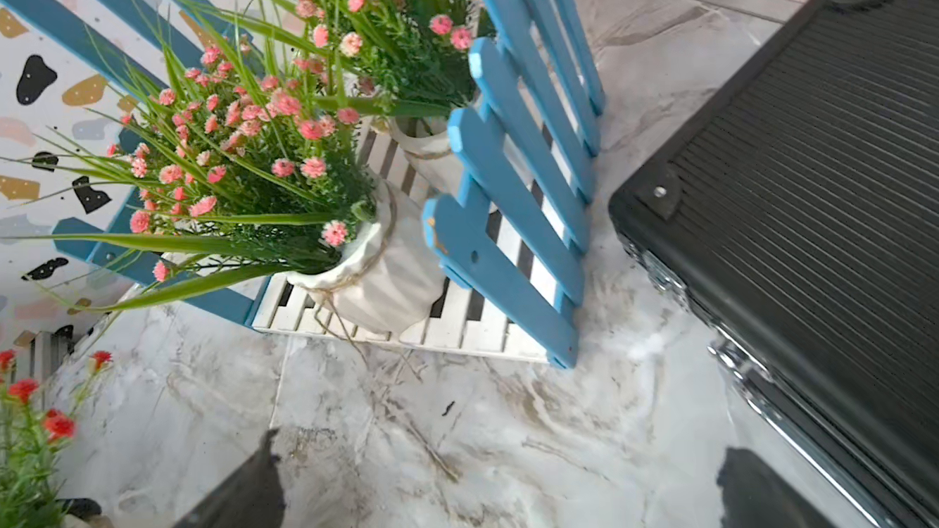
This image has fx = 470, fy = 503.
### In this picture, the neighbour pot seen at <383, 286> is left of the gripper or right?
Left

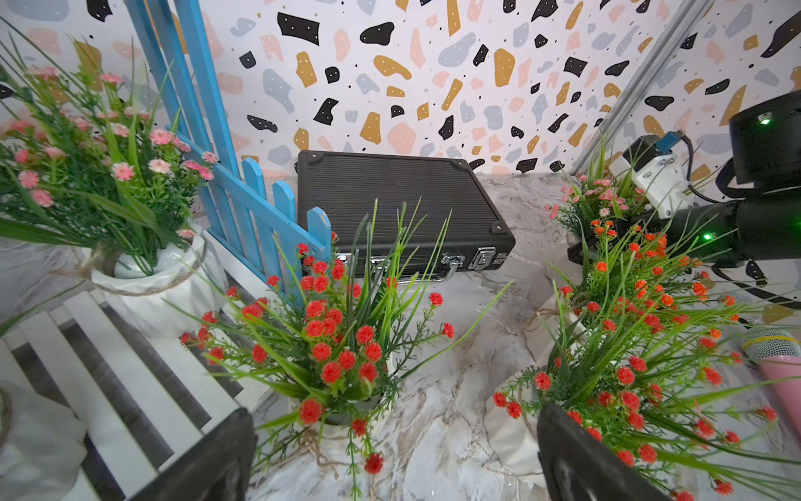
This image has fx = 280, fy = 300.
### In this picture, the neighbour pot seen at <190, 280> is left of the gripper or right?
Left

